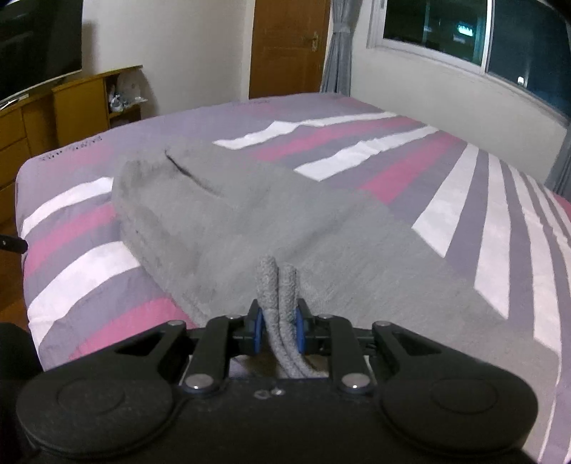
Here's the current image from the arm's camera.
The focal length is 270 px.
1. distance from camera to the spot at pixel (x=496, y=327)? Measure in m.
around 0.190 m
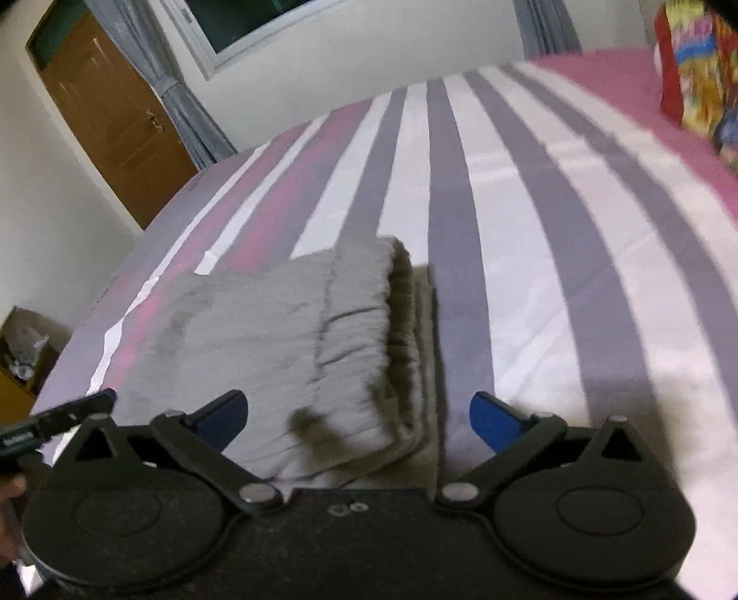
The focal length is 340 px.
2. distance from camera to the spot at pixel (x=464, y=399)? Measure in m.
around 0.232 m
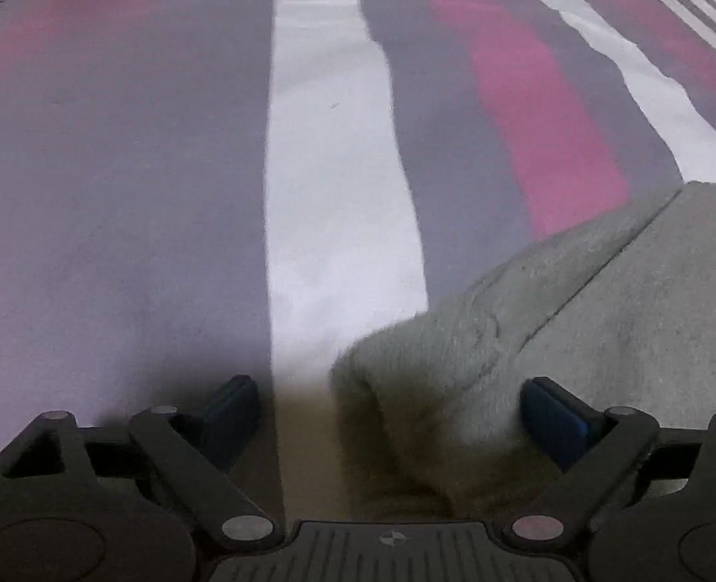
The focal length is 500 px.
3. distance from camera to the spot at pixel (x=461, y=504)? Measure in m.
around 0.125 m
